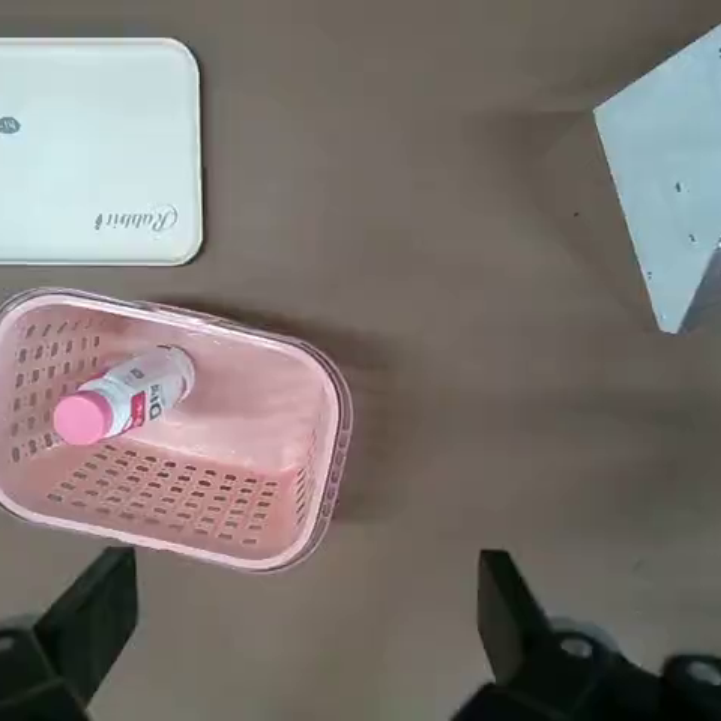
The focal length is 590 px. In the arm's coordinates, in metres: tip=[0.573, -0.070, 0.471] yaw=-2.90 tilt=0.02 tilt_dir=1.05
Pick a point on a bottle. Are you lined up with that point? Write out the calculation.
Bottle: pixel (144, 386)
Where the gripper would land: (343, 379)
Gap right in the image ≈ -0.167 m
Gap up in the image ≈ -0.010 m
Image right, in the arm's axes = (cos(yaw), sin(yaw)) = (cos(-2.90), sin(-2.90)) = (-0.971, -0.239)
Image up, in the arm's axes = (-sin(yaw), cos(yaw)) = (0.239, -0.971)
Move = gap right × image right + gap up × image up = -0.167 × (-0.971, -0.239) + (-0.010) × (0.239, -0.971) = (0.160, 0.050) m
New position = tip + move = (0.573, -0.070) + (0.160, 0.050) = (0.733, -0.020) m
Distance to move = √(0.160² + 0.050²) = 0.168 m
Lined up (within 0.02 m)? 0.168 ≥ 0.02, so no
